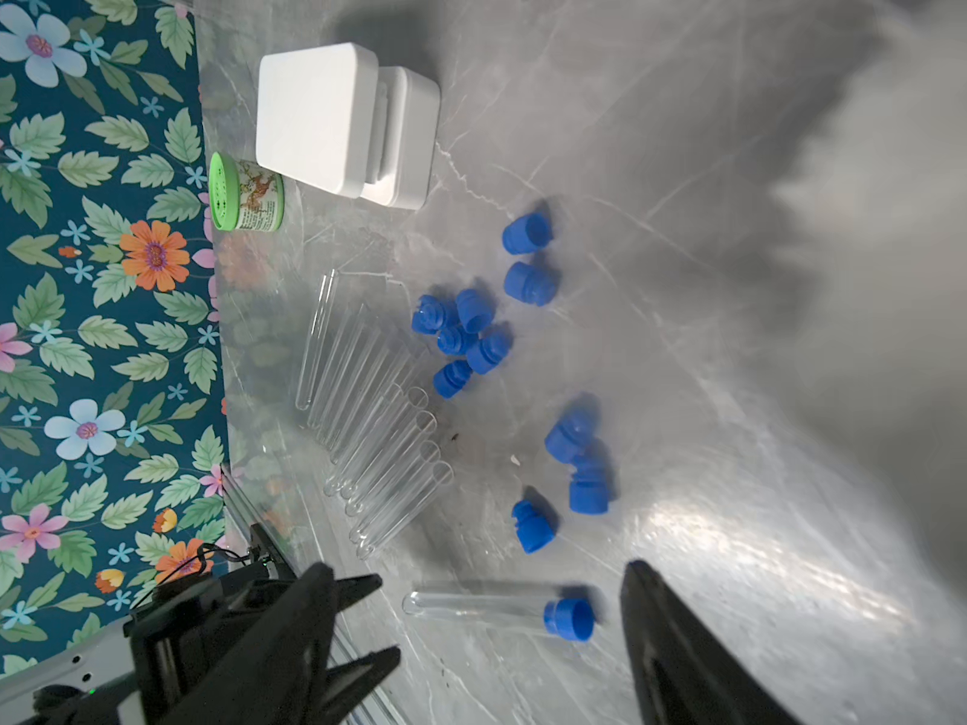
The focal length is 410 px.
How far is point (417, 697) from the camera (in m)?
0.301
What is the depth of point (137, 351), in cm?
66.2
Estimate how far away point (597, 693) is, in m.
0.184
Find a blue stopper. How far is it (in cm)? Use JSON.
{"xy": [570, 620], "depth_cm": 17.7}
